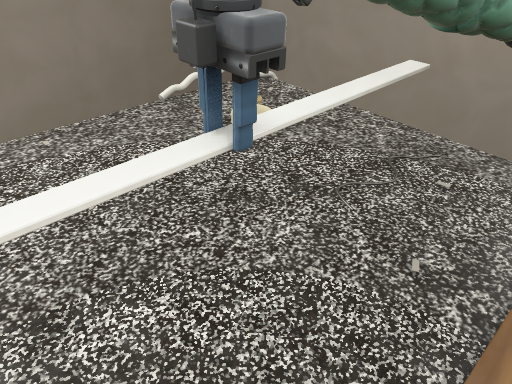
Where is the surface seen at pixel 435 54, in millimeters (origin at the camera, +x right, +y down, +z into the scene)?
(1094, -838, 2434)

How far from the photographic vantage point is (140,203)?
787 mm

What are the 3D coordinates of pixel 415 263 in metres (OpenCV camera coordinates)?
(0.263, 0.118, 0.658)

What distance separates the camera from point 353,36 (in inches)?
109.61

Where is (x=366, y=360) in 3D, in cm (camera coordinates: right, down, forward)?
(14.3, 21.8, 51.7)

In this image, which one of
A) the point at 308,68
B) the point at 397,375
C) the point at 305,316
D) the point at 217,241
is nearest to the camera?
the point at 397,375

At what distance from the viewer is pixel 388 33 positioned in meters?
2.596

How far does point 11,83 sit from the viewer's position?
7.971 ft

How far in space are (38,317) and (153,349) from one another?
17.6 cm

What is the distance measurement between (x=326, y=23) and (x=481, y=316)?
271.8 cm

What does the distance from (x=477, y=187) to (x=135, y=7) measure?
2631 mm

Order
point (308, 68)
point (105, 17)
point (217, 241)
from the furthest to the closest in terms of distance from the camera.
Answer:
1. point (308, 68)
2. point (105, 17)
3. point (217, 241)

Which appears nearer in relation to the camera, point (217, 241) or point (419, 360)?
point (419, 360)

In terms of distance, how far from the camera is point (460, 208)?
0.806 metres

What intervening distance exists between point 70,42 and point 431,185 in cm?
249.8

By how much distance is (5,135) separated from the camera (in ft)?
8.296

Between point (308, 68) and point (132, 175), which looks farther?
point (308, 68)

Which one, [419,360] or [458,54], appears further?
[458,54]

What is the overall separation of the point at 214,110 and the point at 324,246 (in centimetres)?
36.7

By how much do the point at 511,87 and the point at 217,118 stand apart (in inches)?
92.49

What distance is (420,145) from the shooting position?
103.5cm

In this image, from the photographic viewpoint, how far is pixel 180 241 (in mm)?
697

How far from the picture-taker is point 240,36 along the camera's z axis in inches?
12.69
